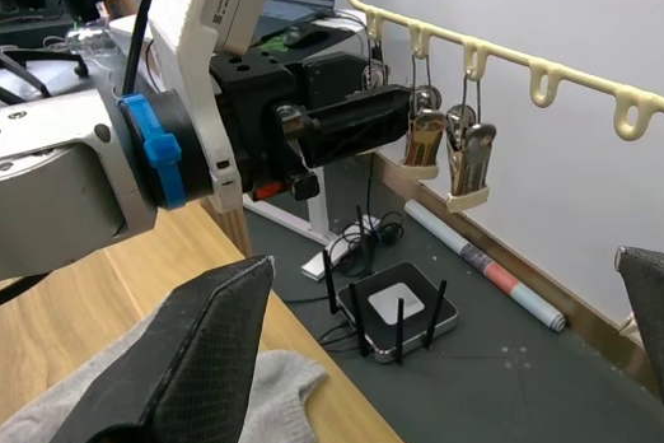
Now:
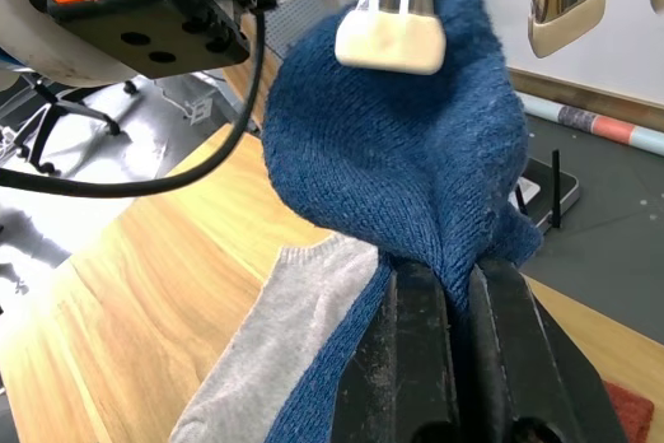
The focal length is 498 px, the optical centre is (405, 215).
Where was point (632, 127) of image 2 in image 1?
[516, 282]
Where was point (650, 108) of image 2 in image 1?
[535, 272]
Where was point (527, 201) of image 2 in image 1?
[406, 316]
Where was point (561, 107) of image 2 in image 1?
[466, 243]
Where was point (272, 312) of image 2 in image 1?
hidden
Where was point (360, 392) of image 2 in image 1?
on the gripper
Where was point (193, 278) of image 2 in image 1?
[79, 291]
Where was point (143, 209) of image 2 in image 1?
hidden
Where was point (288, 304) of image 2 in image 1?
hidden
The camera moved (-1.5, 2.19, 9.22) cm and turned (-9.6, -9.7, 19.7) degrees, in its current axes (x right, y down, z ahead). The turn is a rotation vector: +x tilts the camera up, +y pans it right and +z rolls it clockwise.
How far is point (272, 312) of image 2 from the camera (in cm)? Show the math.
Same point in image 1: hidden, so can't triangulate
Depth by eye: about 33.8 cm
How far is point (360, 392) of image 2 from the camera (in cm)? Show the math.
Same point in image 1: it moves with the camera, so can't triangulate
Depth by eye: about 6.4 cm
